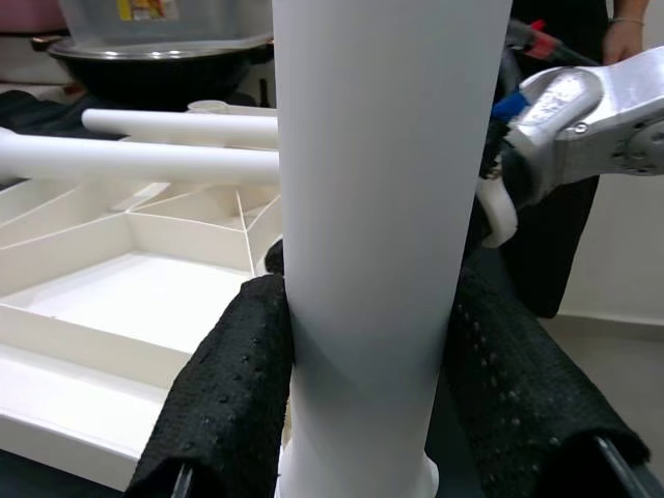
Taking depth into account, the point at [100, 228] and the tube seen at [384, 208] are 11.7 inches apart.
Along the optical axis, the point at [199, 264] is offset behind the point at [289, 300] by 9.0 inches.
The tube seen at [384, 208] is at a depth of 2.6 inches.
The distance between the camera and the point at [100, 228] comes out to 12.0 inches.
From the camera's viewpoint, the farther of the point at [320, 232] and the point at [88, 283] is the point at [88, 283].
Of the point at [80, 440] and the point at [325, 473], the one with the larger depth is the point at [80, 440].
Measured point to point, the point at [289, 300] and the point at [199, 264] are 9.7 inches apart.
